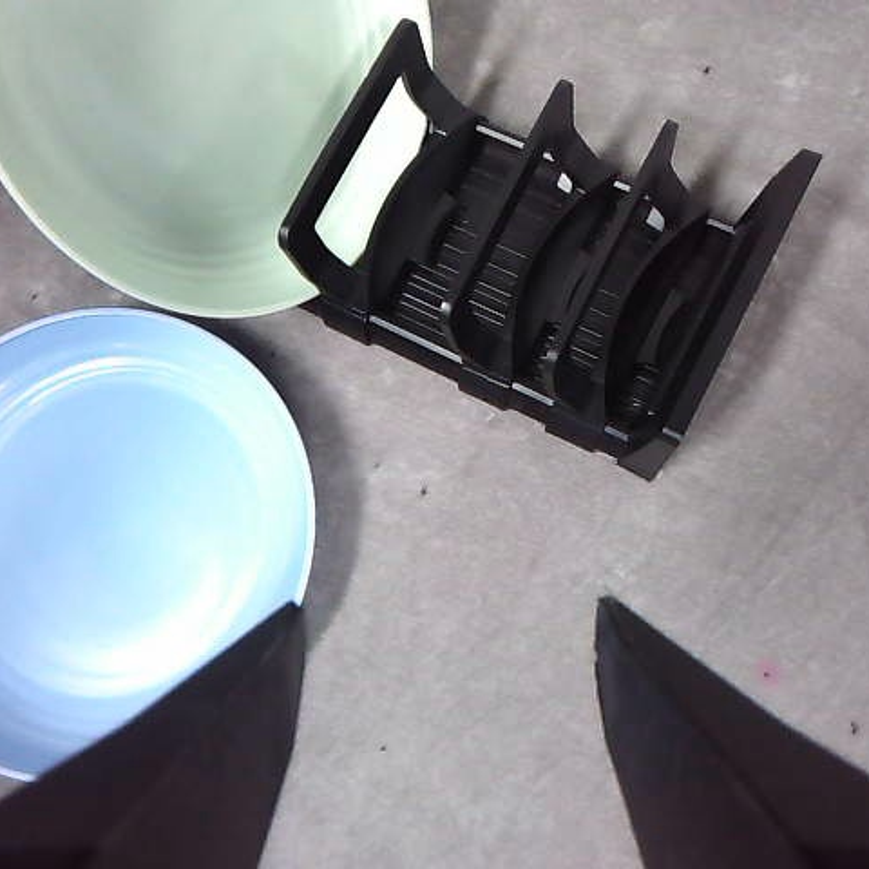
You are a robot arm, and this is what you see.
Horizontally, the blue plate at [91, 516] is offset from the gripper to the left.
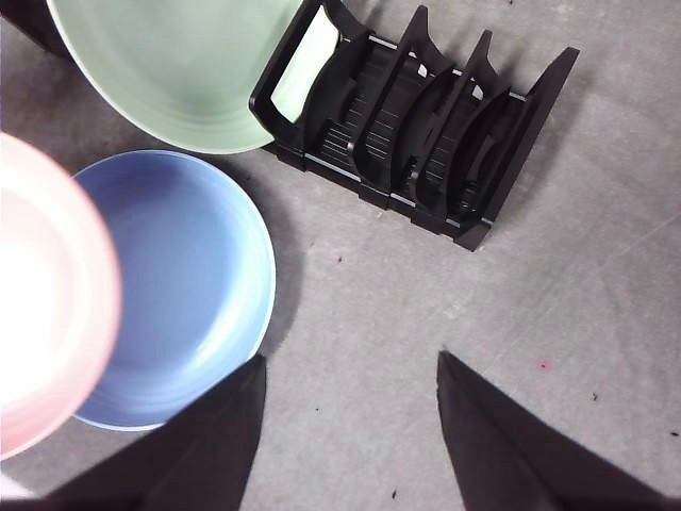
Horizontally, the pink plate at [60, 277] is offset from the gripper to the left.
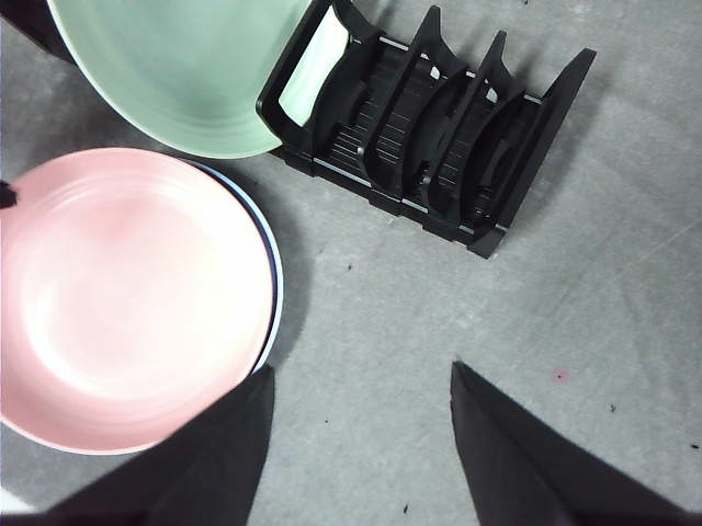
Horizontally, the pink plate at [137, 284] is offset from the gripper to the left.
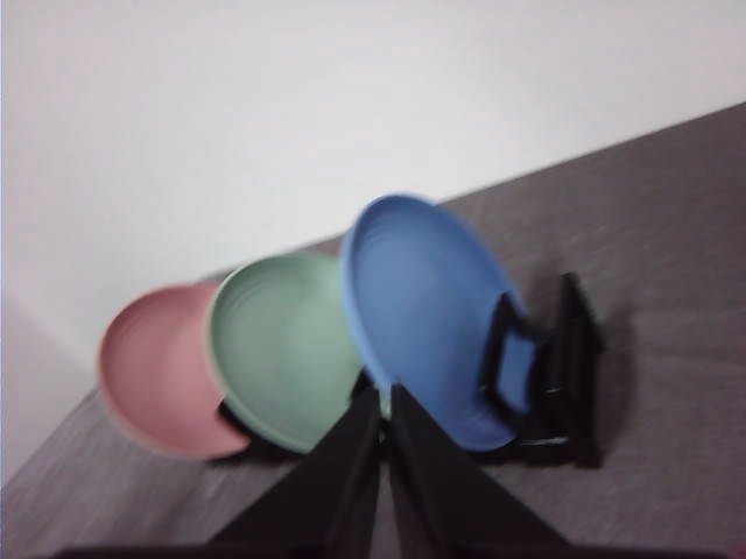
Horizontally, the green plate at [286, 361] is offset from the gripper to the left.
